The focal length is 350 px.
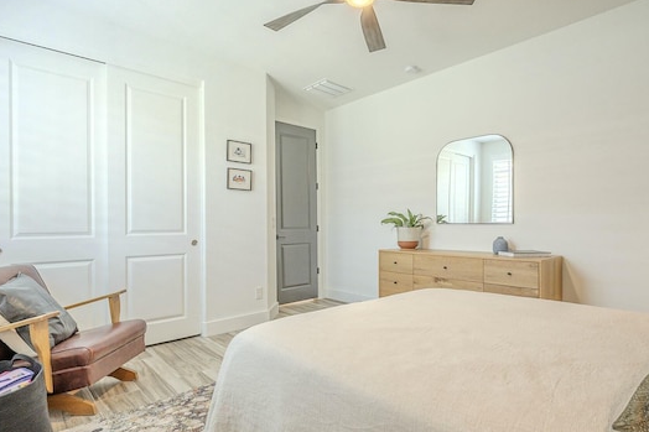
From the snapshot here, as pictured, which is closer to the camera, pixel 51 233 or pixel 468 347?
pixel 468 347

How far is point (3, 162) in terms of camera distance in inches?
106

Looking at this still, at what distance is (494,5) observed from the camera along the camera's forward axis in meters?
2.59

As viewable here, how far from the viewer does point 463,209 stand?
351 centimetres

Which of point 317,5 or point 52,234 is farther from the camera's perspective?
point 52,234

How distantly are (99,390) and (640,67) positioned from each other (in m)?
4.37

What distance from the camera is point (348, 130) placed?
477 centimetres

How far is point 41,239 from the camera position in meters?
2.80

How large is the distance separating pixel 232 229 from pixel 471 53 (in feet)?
9.54

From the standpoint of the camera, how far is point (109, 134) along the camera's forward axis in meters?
3.06

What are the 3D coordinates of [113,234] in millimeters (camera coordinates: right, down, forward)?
(-1735, 162, 3062)

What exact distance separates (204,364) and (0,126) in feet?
7.29

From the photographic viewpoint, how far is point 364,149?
455 cm

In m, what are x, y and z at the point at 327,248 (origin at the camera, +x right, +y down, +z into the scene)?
(0.06, 0.47, 5.01)

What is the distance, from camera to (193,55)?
347cm

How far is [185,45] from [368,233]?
9.11 ft

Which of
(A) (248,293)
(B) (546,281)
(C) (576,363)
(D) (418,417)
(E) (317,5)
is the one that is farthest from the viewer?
(A) (248,293)

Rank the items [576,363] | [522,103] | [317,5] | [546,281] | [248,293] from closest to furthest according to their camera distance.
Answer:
1. [576,363]
2. [317,5]
3. [546,281]
4. [522,103]
5. [248,293]

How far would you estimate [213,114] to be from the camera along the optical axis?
140 inches

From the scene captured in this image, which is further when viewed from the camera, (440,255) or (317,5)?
(440,255)

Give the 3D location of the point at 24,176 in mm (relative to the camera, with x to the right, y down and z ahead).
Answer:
(-2170, -280, 2763)

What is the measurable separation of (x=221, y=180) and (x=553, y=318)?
304cm

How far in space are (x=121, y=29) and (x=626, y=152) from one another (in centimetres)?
415
